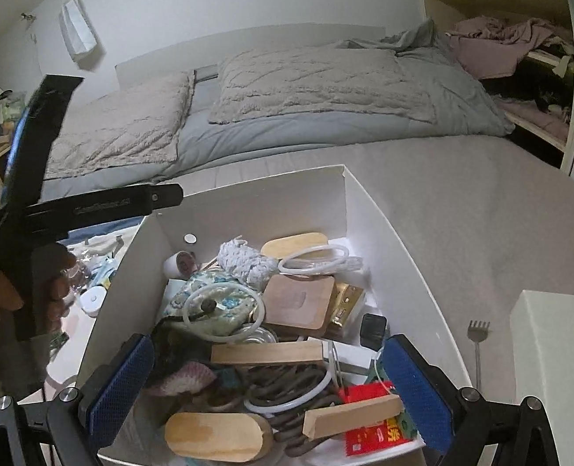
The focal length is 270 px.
more remote of the spot at x=340, y=86 and the spot at x=239, y=26: spot at x=239, y=26
more remote of the spot at x=399, y=138 and the spot at x=49, y=234: spot at x=399, y=138
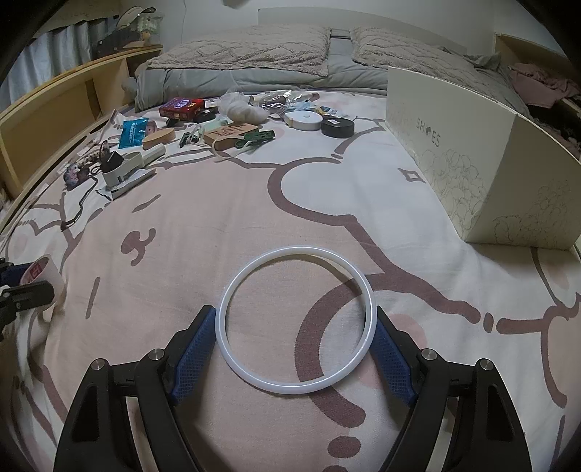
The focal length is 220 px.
more remote of the spot at x=216, y=352 and the spot at x=283, y=86: spot at x=283, y=86
more remote of the spot at x=411, y=109 and the spot at x=295, y=419: spot at x=411, y=109
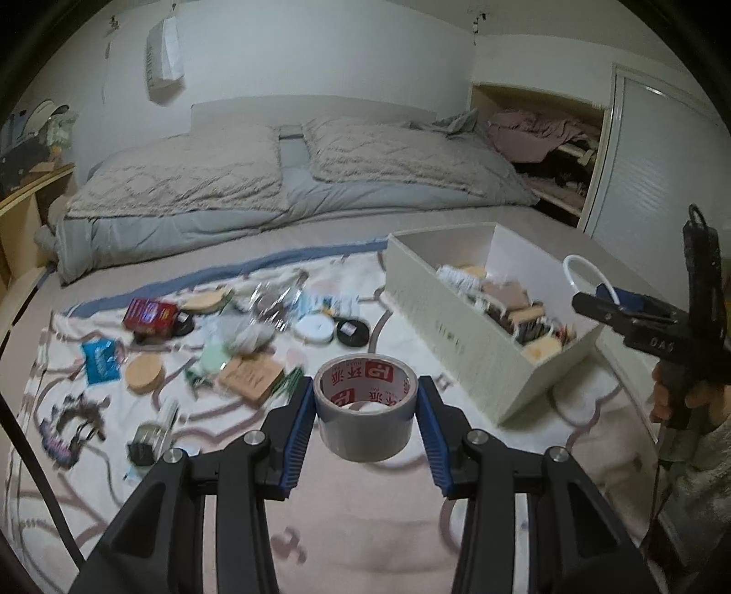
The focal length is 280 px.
more remote of the spot at x=588, y=380 and the spot at x=458, y=462: spot at x=588, y=380
more remote of the spot at x=150, y=436 and the spot at x=166, y=352: spot at x=166, y=352
